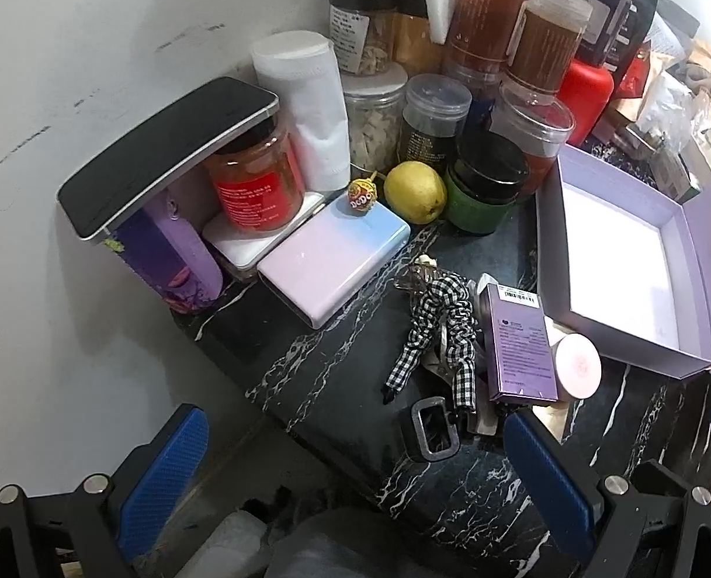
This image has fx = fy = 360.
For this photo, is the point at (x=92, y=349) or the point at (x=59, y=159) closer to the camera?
point at (x=59, y=159)
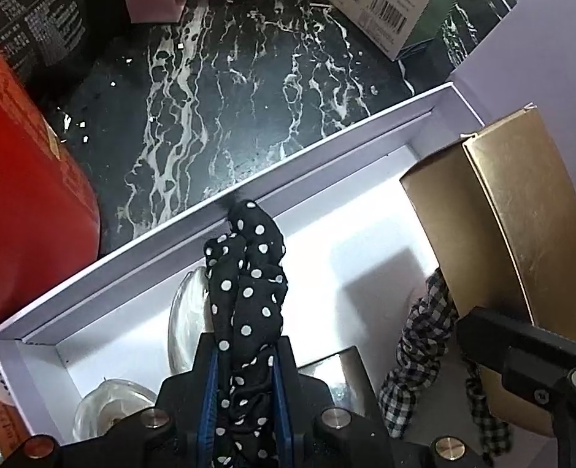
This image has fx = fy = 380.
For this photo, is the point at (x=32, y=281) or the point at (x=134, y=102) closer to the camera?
point at (x=32, y=281)
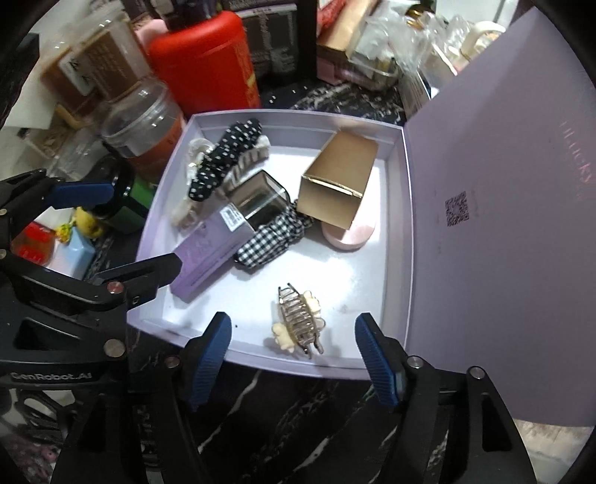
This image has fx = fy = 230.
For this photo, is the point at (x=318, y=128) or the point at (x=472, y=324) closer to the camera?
point at (x=472, y=324)
